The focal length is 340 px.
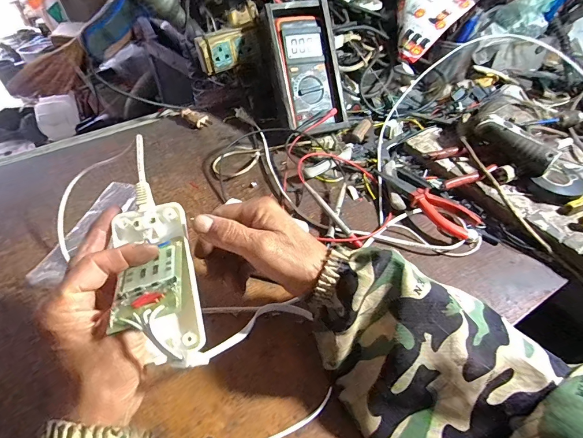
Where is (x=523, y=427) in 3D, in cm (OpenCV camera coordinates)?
(17.8, 16.0, 26.3)

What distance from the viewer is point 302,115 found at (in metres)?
0.578

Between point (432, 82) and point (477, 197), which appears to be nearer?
point (477, 197)

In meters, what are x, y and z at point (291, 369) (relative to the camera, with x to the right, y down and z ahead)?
(0.000, 0.149, 0.341)

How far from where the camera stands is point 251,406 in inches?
12.53

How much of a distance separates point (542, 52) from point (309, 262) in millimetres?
747

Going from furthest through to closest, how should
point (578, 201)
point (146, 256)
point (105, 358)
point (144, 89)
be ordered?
point (144, 89), point (578, 201), point (146, 256), point (105, 358)

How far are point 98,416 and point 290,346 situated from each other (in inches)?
7.18

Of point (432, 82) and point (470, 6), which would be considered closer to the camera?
point (470, 6)

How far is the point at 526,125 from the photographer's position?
606 mm

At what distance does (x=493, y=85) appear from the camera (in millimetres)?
690

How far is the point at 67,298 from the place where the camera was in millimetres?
239

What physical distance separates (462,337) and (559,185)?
32.5cm

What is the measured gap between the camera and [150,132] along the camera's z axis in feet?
2.052

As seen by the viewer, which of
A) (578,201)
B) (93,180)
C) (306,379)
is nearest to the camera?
(306,379)

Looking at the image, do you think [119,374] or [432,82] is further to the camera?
[432,82]

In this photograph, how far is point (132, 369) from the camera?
0.235 meters

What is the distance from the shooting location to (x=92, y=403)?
21.9 centimetres

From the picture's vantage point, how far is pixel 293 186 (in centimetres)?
51.9

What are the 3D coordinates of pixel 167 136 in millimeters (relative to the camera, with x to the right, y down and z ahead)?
(-220, -146, 611)

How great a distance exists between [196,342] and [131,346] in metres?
0.050

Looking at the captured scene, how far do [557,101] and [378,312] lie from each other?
2.143ft

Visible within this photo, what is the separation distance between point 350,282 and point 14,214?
0.467 metres
